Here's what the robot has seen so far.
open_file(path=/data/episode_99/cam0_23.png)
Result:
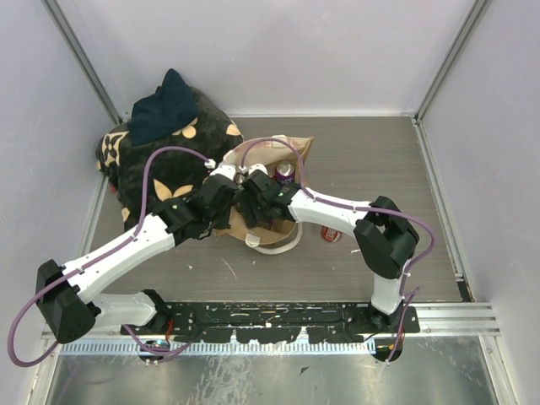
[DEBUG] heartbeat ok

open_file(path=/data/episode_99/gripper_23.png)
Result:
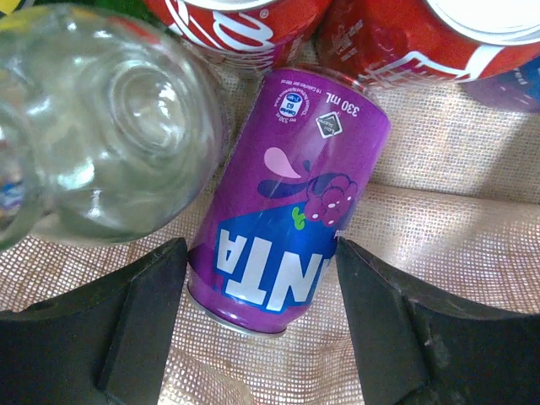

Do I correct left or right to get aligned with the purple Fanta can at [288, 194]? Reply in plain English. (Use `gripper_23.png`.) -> It's right for the purple Fanta can at [288, 194].
